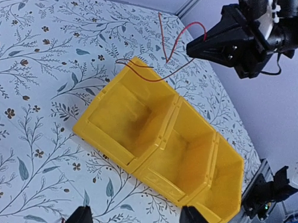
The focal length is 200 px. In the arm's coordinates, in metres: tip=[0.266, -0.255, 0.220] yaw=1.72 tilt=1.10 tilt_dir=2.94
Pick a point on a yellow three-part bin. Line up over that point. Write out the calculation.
Yellow three-part bin: at (108, 144)
Going straight down, the gripper lands at: (50, 214)
Offset right in the image ≈ 0.067 m
Offset up in the image ≈ 0.113 m
Image right, in the arm's axes = (cos(yaw), sin(yaw)) = (cos(1.72), sin(1.72)) = (-0.149, 0.989)
Image up, in the arm's axes = (-sin(yaw), cos(yaw)) = (-0.989, -0.149)
Move = offset right × image right + offset up × image up = 0.067 × (-0.149, 0.989) + 0.113 × (-0.989, -0.149) = (-0.122, 0.049) m
Goal = tip + move = (0.266, -0.255) + (-0.122, 0.049) = (0.144, -0.206) m
Distance to move = √((-0.122)² + 0.049²) = 0.131 m
Lined up before moving (within 0.02 m)? 0.131 ≥ 0.02, so no
